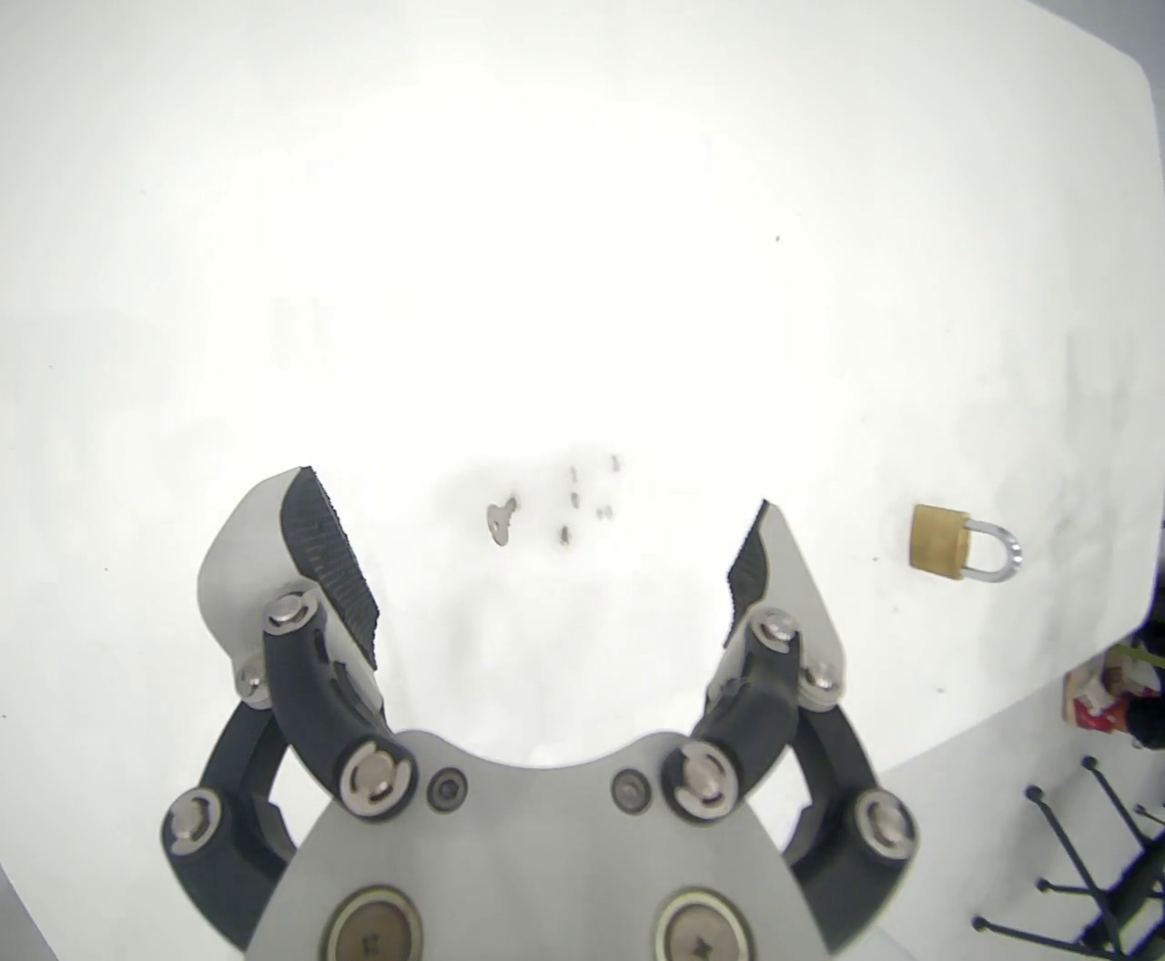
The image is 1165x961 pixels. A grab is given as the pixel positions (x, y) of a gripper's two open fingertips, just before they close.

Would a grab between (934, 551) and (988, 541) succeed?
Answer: Yes

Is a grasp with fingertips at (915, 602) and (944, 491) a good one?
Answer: No

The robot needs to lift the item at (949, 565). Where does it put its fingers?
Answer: [[951, 606], [970, 489]]

